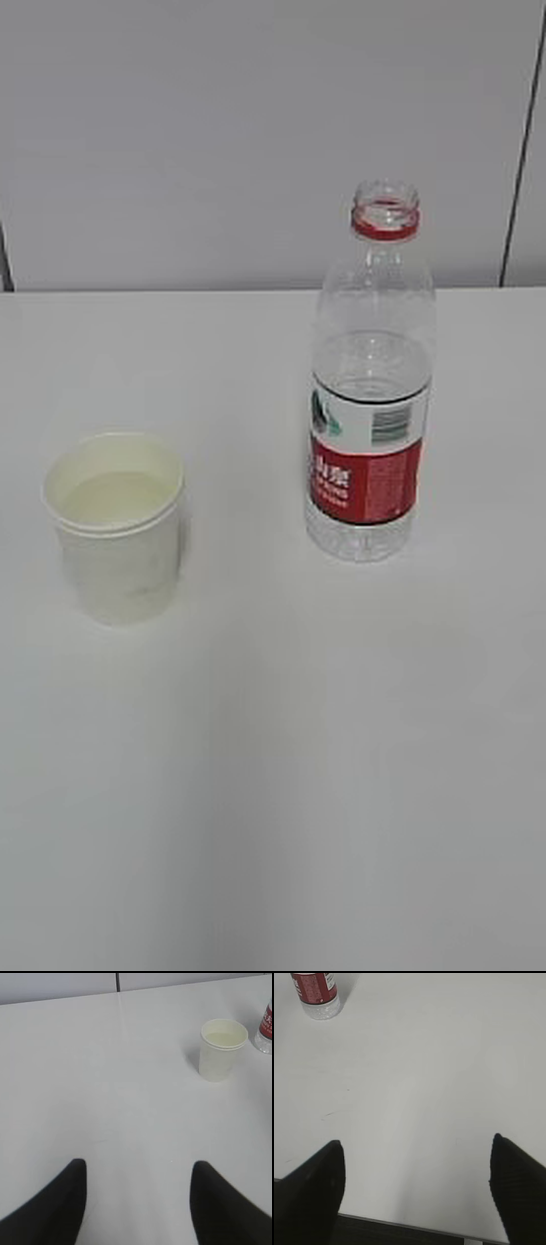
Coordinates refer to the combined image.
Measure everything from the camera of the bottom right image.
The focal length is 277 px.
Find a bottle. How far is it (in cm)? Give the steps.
Pixel: (316, 993)
Edges: (299, 998), (336, 988)
Size in the image = sqrt((336 - 299)^2 + (998 - 988)^2) = 38 px
True size ≈ 6.2 cm
Distance = focal length * true size / size in the image = 277 * 6.2 / 38 = 45.2 cm
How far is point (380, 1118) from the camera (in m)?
0.383
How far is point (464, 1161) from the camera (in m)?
0.352
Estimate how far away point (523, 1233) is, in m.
0.091
